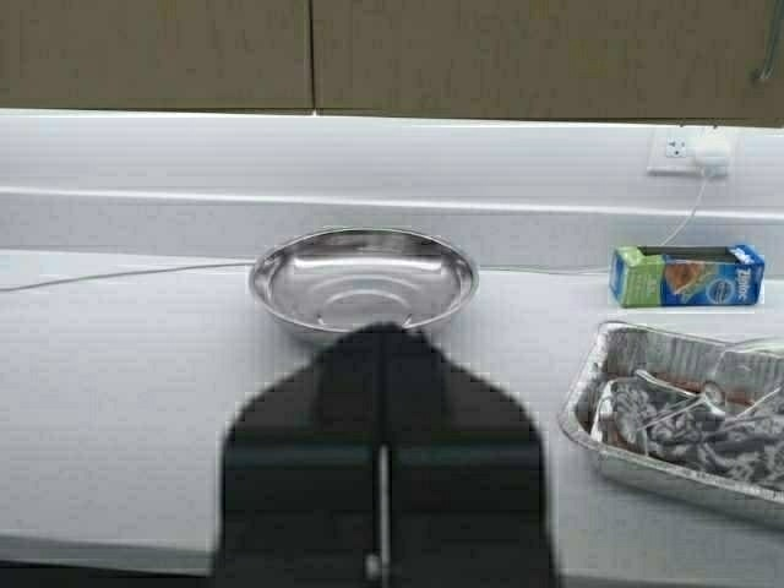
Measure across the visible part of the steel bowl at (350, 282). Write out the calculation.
Real size: about 26.2 cm
Edge pixels: (257, 298), (471, 262)
Apparent size = sqrt((471 - 257)^2 + (298 - 262)^2) = 217 px
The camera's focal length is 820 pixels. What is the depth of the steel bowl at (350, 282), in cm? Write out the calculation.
Distance from the camera = focal length * real size / apparent size = 820 * 26.2 / 217 = 99.0 cm
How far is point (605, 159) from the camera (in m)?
1.033
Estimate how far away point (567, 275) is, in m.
1.095
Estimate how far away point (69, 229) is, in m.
1.120
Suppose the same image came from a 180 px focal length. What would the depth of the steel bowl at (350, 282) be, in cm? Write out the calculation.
Distance from the camera = focal length * real size / apparent size = 180 * 26.2 / 217 = 21.7 cm
